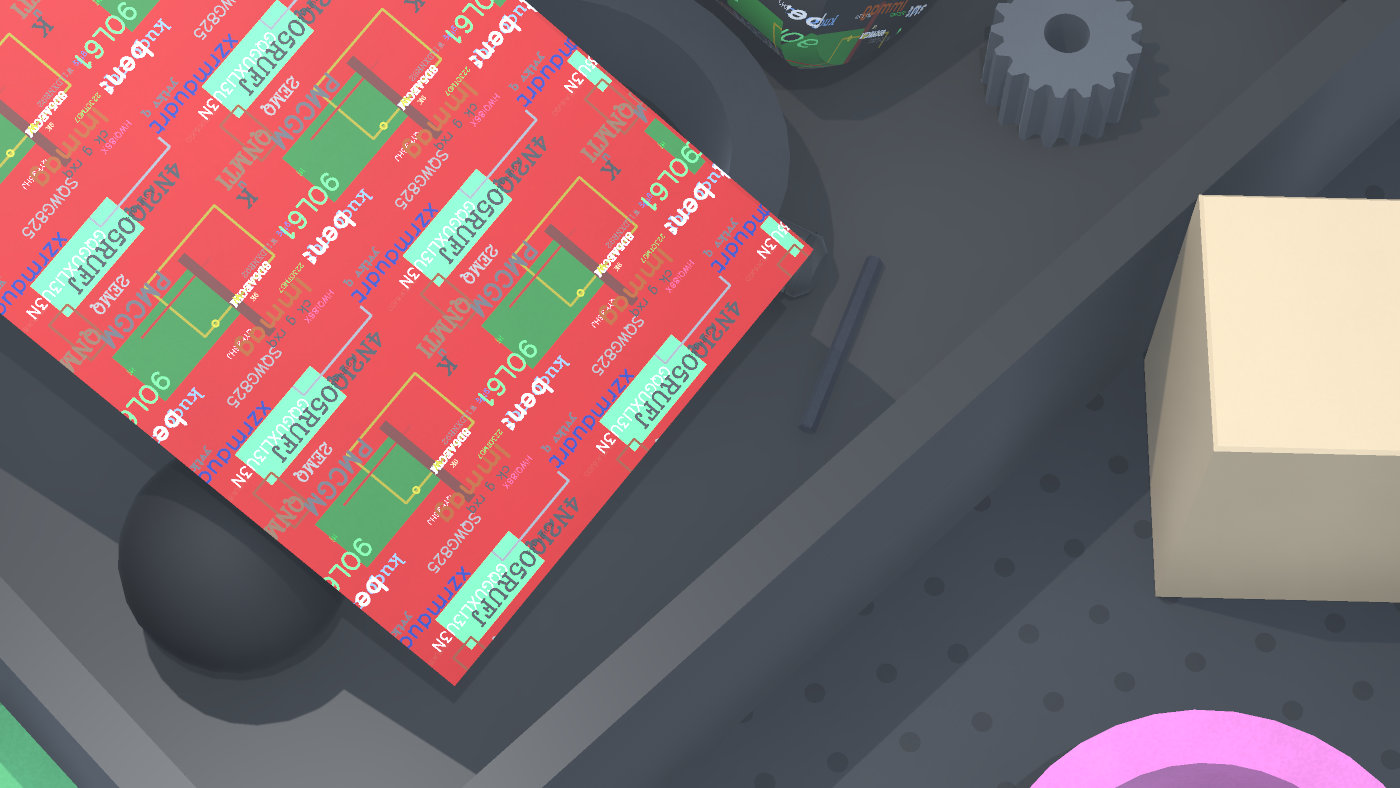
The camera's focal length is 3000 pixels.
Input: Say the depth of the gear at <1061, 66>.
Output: I'd say 73.8 cm.
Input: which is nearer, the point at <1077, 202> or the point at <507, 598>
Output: The point at <507, 598> is nearer the lens.
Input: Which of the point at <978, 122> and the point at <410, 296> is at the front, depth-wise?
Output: The point at <410, 296>.
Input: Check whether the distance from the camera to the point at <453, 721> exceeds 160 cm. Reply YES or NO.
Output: NO
